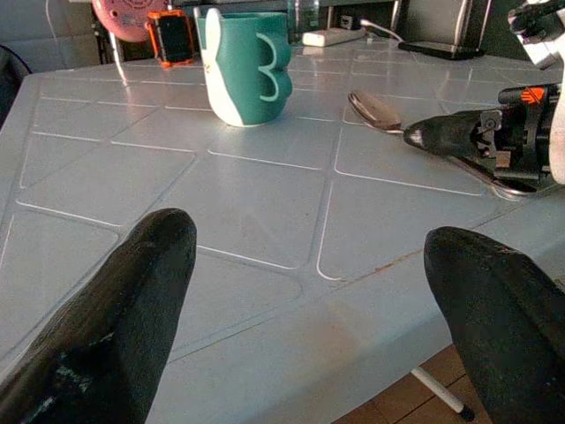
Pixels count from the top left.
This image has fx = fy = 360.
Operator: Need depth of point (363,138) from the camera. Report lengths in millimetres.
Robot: 308 millimetres
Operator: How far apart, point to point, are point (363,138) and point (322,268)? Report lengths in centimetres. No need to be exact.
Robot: 17 centimetres
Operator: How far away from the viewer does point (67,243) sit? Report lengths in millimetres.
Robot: 197 millimetres
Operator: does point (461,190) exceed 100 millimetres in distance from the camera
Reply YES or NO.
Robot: YES
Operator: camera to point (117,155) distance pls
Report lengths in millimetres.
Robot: 300 millimetres
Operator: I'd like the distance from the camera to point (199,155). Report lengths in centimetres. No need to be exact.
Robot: 29 centimetres
